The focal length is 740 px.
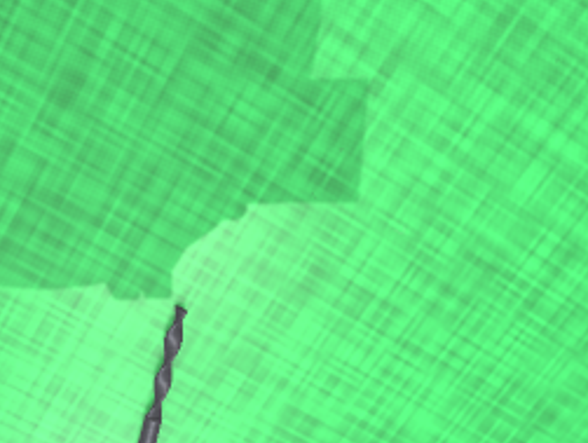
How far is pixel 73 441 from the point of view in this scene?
214 millimetres

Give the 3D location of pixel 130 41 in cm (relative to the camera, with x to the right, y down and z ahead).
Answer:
(-4.2, -4.6, 19.2)

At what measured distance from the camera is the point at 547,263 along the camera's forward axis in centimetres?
23.0

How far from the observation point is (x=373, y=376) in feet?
0.75

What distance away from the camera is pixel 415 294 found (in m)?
0.22

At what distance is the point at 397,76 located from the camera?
0.682ft

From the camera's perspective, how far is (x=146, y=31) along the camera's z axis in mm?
192

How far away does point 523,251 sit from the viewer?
228 mm

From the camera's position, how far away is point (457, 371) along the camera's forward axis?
9.18 inches

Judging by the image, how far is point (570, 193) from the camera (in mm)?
226

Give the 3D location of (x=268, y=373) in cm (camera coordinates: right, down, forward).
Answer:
(-0.8, 4.6, 22.1)
